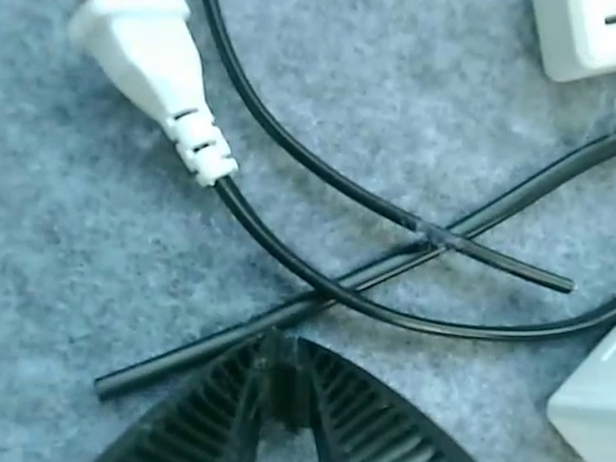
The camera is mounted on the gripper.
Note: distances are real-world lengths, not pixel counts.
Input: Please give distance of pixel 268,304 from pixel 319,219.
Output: 2.1 cm.
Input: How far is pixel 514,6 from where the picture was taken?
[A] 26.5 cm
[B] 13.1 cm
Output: [B]
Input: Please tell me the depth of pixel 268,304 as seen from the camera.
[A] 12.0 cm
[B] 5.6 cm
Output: [A]
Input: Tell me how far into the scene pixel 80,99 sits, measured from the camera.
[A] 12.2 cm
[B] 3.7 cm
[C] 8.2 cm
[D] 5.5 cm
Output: [A]
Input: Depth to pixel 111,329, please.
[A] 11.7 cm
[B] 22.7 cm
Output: [A]
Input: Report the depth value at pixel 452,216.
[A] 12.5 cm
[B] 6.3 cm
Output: [A]
